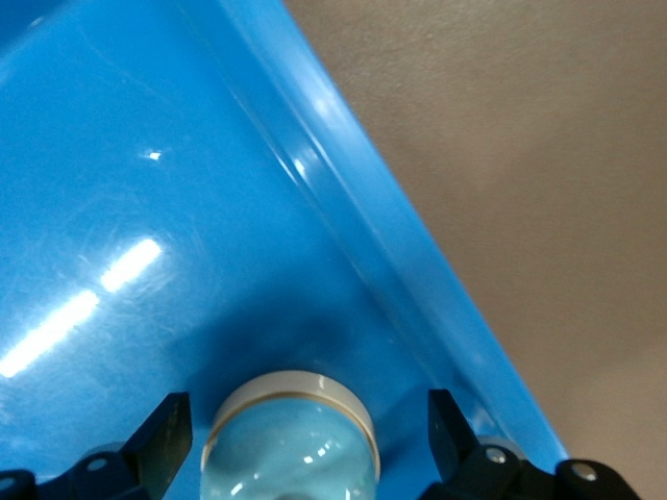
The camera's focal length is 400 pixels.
Question: Find which of the tray floor at (125, 156) and point (388, 403) lies farther from the camera.
a: the tray floor at (125, 156) b: point (388, 403)
Answer: b: point (388, 403)

Question: Please determine how far apart the light blue bell at (293, 443) and point (410, 74) are.
a: 13cm b: 27cm c: 56cm d: 6cm
Answer: a: 13cm

Question: Tell me how far into the scene the light blue bell at (293, 443) sits, measured from the camera.
a: 5cm b: 13cm c: 9cm d: 7cm
Answer: b: 13cm

Question: How far from the camera would you say point (62, 291) is?
a: 14cm b: 4cm c: 2cm d: 7cm
Answer: a: 14cm

Question: How far away from the viewer does point (622, 73) sit?
a: 29cm b: 14cm c: 132cm d: 62cm
Answer: b: 14cm

